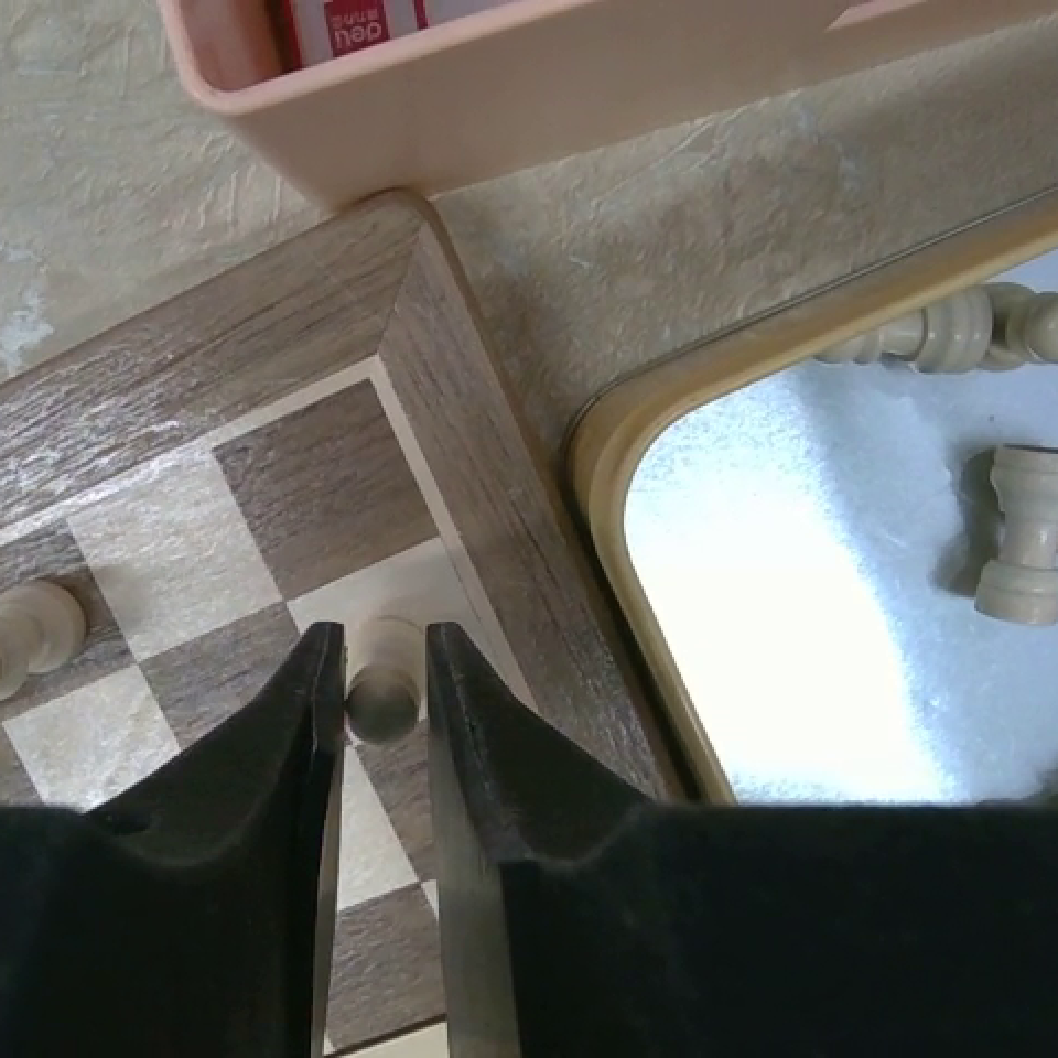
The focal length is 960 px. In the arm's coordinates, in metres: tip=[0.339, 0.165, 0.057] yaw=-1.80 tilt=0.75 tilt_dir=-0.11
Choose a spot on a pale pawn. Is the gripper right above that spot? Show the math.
Pale pawn: at (384, 686)
Spot straight below the gripper: (384, 642)
Error right in the image ≈ 0.002 m
Error up in the image ≈ -0.001 m
Image right, in the arm's axes = (cos(yaw), sin(yaw)) = (cos(-1.80), sin(-1.80)) = (-0.227, -0.974)
Image up, in the arm's axes = (-sin(yaw), cos(yaw)) = (0.974, -0.227)
Move = error right × image right + error up × image up = 0.002 × (-0.227, -0.974) + (-0.001) × (0.974, -0.227) = (-0.001, -0.002) m
Goal = tip + move = (0.339, 0.165) + (-0.001, -0.002) = (0.338, 0.163) m
Length of the move = √((-0.001)² + (-0.002)²) = 0.002 m
Lined up (within 0.02 m)? 0.002 < 0.02, so yes
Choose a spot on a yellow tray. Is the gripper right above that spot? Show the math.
Yellow tray: at (768, 662)
Spot straight below the gripper: (384, 642)
Error right in the image ≈ 0.071 m
Error up in the image ≈ -0.014 m
Image right, in the arm's axes = (cos(yaw), sin(yaw)) = (cos(-1.80), sin(-1.80)) = (-0.227, -0.974)
Image up, in the arm's axes = (-sin(yaw), cos(yaw)) = (0.974, -0.227)
Move = error right × image right + error up × image up = 0.071 × (-0.227, -0.974) + (-0.014) × (0.974, -0.227) = (-0.030, -0.066) m
Goal = tip + move = (0.339, 0.165) + (-0.030, -0.066) = (0.309, 0.099) m
Length of the move = √((-0.030)² + (-0.066)²) = 0.072 m
Lined up (within 0.02 m)? 0.072 ≥ 0.02, so no
